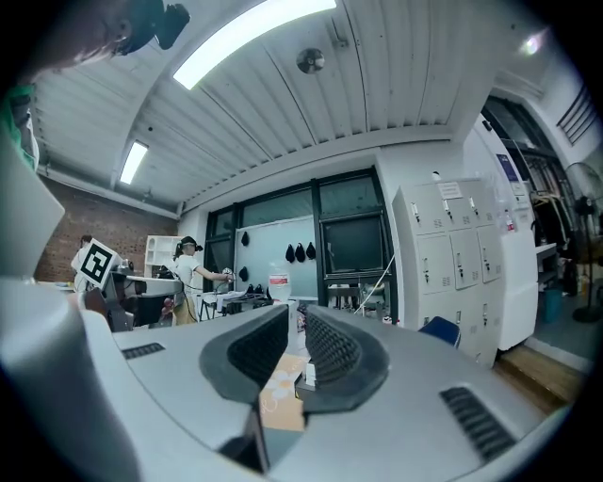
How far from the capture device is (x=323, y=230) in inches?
78.76

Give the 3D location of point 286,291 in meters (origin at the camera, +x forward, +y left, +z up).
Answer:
(1.546, 0.138, -0.615)

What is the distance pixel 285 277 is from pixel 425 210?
1492mm

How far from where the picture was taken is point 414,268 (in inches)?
36.96

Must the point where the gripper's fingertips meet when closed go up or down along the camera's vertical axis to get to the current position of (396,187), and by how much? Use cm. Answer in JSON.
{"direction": "up", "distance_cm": 63.0}

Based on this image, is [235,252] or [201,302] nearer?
[201,302]

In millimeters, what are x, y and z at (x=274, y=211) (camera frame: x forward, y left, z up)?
(2555, 447, 472)

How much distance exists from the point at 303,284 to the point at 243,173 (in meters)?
2.188

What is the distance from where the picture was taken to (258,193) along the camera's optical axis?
2.592 m

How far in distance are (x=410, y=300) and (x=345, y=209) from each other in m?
1.497

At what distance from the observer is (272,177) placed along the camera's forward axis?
7.194 ft

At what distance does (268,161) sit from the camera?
218.5cm

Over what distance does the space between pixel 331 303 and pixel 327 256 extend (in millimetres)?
688

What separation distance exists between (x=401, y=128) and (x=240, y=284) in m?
3.608

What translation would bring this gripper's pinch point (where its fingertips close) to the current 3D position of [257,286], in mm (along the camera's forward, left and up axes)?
(2238, 712, -809)

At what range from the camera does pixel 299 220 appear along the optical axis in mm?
2249

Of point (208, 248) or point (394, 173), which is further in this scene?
point (208, 248)

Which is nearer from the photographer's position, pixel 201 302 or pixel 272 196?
pixel 201 302

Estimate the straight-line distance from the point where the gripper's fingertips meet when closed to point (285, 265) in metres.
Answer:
1.545

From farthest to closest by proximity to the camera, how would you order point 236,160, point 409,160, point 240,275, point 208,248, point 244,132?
point 208,248, point 240,275, point 236,160, point 244,132, point 409,160

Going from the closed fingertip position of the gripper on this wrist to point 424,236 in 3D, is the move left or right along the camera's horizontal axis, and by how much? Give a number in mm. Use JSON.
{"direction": "right", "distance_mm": 967}

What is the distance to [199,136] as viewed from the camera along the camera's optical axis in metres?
1.480

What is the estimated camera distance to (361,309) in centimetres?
132.1

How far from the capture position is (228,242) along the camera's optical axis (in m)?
2.778

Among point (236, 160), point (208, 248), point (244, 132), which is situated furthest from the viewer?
point (208, 248)

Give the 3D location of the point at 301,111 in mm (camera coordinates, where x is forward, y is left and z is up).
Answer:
(1339, -33, 1463)

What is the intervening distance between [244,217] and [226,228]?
1.765 feet
